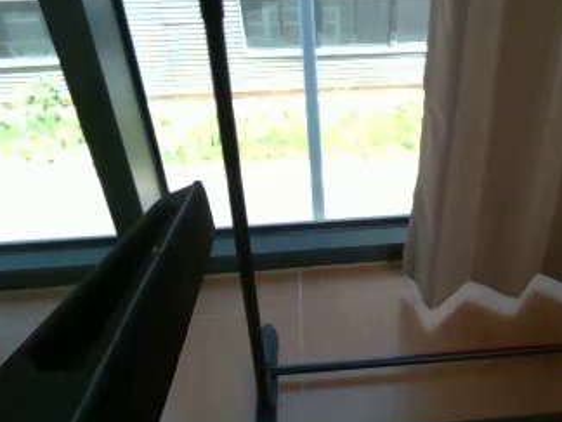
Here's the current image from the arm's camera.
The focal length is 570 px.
Is point <347, 165> located more distant from the camera compared to point <522, 23>?
Answer: Yes
Is point <555, 198> located more distant from the camera compared to point <290, 270>?
Answer: No
Is point <535, 349> located more distant from the camera compared to point <408, 162>?
Answer: No
how far is it point <408, 162> to point <58, 150>
Measure in meters. Digits only.
Answer: 0.79
Where along the depth axis is point <58, 150>, counting from the camera? Measure in meters. Digits only.
Answer: 1.36
